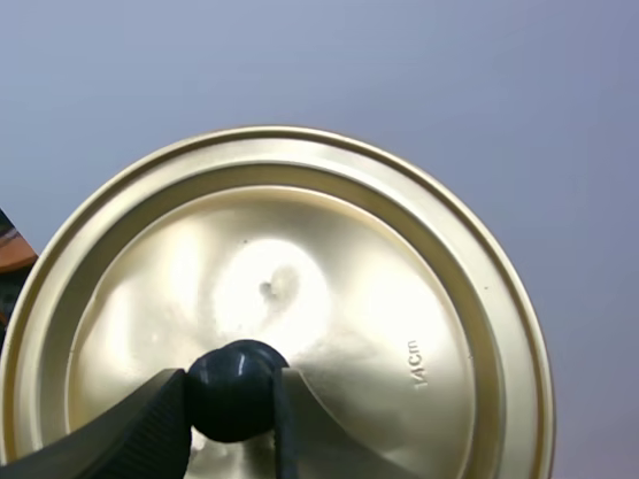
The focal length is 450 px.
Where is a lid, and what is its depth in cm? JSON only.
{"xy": [298, 240], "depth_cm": 14.9}
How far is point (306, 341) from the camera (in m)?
0.14
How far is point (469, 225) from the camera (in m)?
0.13
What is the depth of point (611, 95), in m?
0.23
